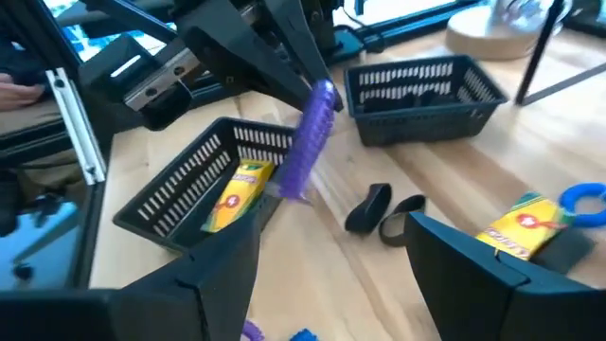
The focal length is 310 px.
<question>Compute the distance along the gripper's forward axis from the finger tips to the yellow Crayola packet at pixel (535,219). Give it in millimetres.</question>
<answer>Approx. 114 mm</answer>
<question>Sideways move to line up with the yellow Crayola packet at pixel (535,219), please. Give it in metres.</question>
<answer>Right: 0.166 m</answer>
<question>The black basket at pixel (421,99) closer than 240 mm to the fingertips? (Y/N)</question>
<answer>N</answer>
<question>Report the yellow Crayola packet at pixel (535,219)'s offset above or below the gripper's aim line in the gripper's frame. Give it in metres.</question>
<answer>Down: 0.064 m</answer>
